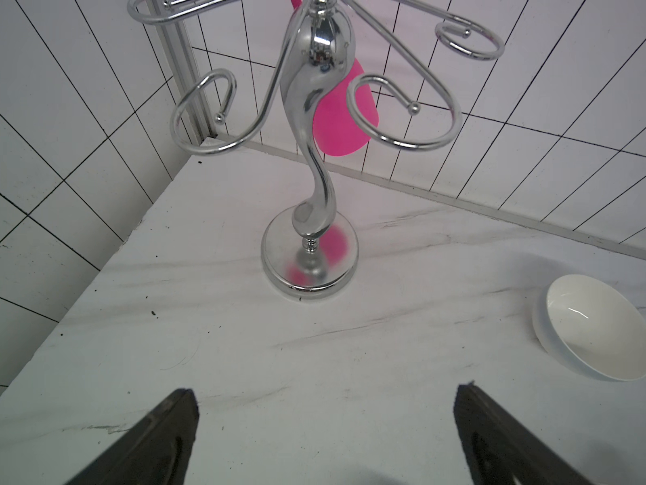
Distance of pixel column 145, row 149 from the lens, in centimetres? Around 43.5 centimetres.
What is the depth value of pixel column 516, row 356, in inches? Around 14.2 inches.
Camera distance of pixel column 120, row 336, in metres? Around 0.332 metres.
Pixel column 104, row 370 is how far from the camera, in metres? Around 0.313 metres.
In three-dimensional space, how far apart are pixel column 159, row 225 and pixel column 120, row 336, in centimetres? Around 15.9 centimetres.
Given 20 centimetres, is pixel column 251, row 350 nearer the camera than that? No.
